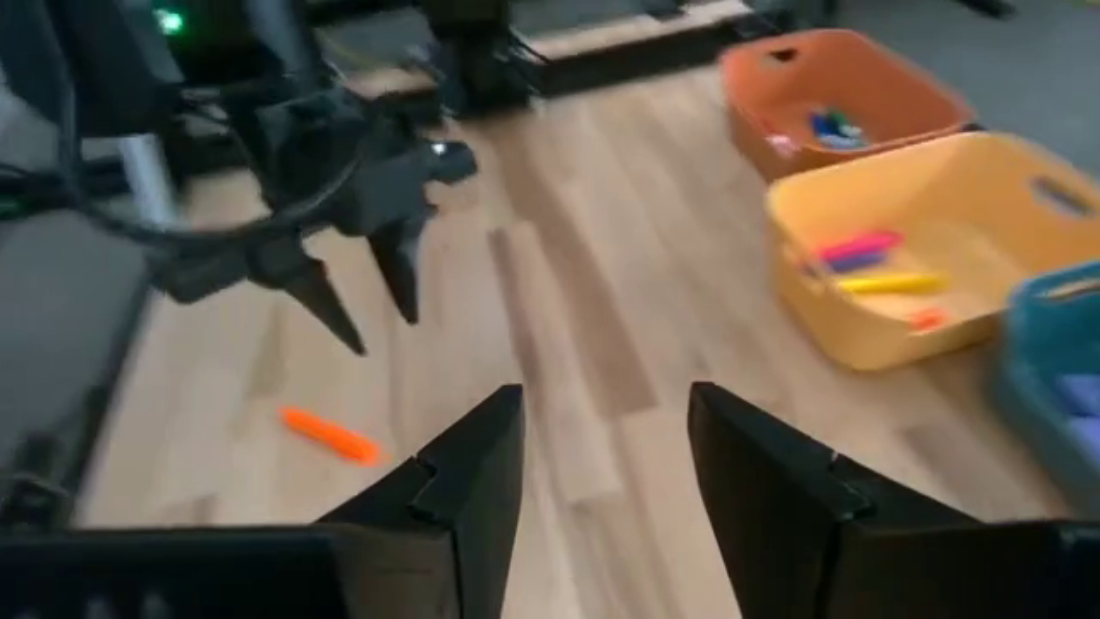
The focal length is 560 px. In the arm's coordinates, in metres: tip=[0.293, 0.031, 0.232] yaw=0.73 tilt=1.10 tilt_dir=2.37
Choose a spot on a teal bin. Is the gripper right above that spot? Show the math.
Teal bin: at (1044, 317)
Spot straight below the gripper: below the picture
Gap right in the picture ≈ 0.271 m
Gap up in the picture ≈ 0.172 m
Picture right, in the arm's axes = (cos(yaw), sin(yaw)) = (cos(0.73), sin(0.73)) = (0.745, 0.667)
Picture up, in the arm's axes = (-sin(yaw), cos(yaw)) = (-0.667, 0.745)
Move = gap right * picture right + gap up * picture up = 0.271 * (0.745, 0.667) + 0.172 * (-0.667, 0.745) = (0.087, 0.309) m
Goal = tip + move = (0.293, 0.031) + (0.087, 0.309) = (0.380, 0.340) m
Distance to move = sqrt(0.087^2 + 0.309^2) = 0.321 m
Lined up (within 0.02 m)? 0.321 >= 0.02, so no
